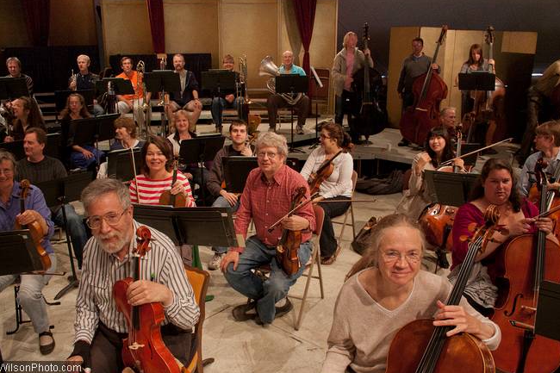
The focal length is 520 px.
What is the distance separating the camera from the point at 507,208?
2.96 m

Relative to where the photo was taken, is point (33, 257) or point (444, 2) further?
point (444, 2)

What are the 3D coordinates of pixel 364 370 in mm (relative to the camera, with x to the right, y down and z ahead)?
(332, 730, 2074)

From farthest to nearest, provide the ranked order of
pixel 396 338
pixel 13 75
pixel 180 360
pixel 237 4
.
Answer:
pixel 237 4 → pixel 13 75 → pixel 180 360 → pixel 396 338

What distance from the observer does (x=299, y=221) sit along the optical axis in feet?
10.7

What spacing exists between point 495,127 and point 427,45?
2.22 m

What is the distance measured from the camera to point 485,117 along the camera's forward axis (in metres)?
7.27

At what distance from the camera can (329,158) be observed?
4.70 metres

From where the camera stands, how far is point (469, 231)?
2647mm

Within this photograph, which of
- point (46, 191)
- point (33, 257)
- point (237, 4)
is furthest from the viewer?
point (237, 4)

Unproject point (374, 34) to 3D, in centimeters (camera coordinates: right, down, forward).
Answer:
(185, -299, 1029)

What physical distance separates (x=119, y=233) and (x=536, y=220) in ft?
6.52

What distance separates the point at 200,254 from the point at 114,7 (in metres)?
6.63

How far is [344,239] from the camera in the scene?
5.32m

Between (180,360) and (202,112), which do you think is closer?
(180,360)

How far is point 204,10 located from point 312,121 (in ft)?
9.82

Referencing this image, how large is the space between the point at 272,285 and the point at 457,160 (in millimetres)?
1871

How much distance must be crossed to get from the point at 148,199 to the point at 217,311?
98cm

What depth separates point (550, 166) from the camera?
4.20 m

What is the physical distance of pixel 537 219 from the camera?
2.60m

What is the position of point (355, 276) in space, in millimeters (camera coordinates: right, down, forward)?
(301, 361, 2093)

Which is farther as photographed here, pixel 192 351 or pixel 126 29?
pixel 126 29

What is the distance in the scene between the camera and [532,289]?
258cm
